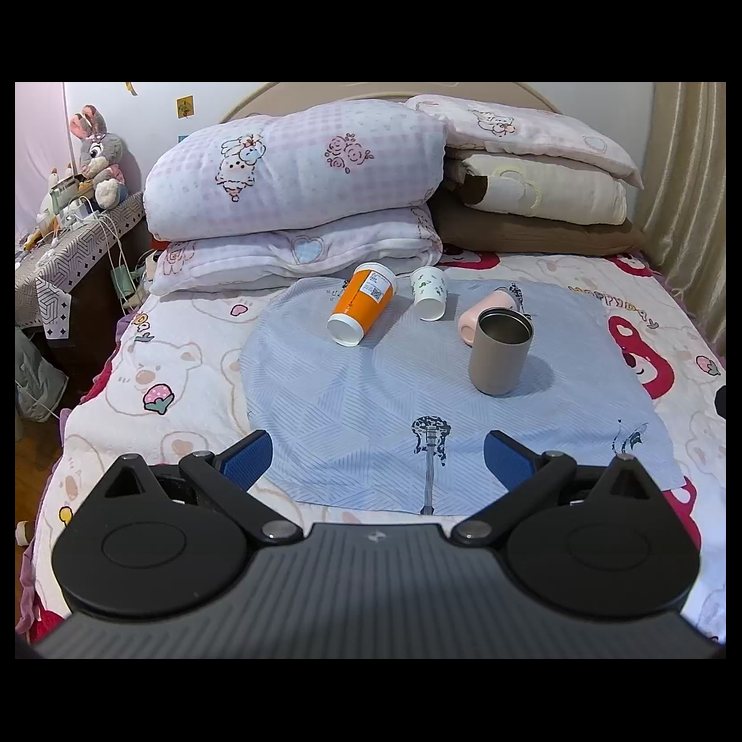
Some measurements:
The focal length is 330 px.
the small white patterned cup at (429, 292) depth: 55.3 cm
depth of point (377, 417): 44.1 cm
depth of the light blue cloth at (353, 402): 46.0 cm
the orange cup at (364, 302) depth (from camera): 52.6 cm
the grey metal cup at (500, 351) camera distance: 39.5 cm
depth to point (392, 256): 66.2 cm
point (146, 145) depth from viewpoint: 92.5 cm
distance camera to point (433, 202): 79.0 cm
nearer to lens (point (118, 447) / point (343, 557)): point (343, 557)
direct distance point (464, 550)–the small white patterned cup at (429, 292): 52.6 cm
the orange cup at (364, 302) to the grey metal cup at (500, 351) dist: 23.2 cm
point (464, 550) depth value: 5.4 cm
